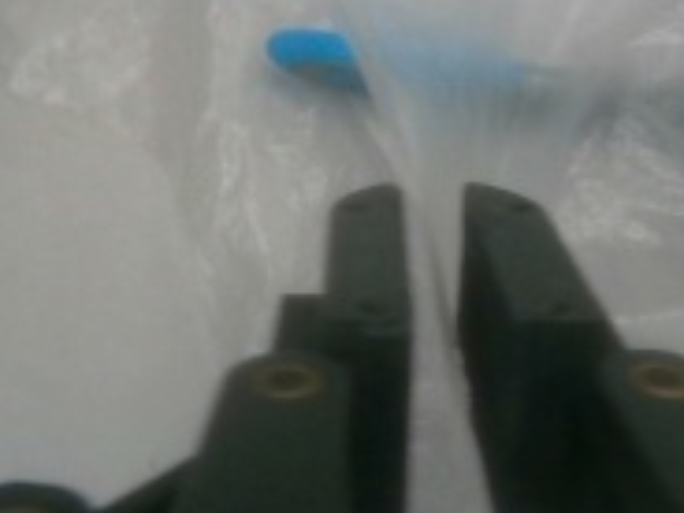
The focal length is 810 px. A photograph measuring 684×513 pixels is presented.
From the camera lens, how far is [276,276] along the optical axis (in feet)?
0.48

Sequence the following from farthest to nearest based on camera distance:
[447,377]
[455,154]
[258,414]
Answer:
1. [455,154]
2. [447,377]
3. [258,414]

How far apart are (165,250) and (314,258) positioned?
0.03 meters

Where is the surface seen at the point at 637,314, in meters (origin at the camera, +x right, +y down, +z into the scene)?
(0.045, 0.009, 0.122)

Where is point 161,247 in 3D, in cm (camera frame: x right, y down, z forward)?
(-3.4, -0.2, 15.4)

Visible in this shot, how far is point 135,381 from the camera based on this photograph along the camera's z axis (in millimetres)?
146

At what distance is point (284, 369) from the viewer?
0.223ft

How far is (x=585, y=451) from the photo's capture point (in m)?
0.07

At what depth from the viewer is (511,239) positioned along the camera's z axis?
0.278 ft

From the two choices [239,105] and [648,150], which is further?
[239,105]

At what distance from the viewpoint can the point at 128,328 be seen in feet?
0.49

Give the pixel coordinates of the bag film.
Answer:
(611, 87)

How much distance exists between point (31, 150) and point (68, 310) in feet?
0.12

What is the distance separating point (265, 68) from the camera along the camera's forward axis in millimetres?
164

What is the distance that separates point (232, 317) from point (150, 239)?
0.02 m

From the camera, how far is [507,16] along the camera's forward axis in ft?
0.51

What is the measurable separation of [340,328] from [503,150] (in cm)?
7.5

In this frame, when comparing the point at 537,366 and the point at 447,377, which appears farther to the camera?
the point at 447,377
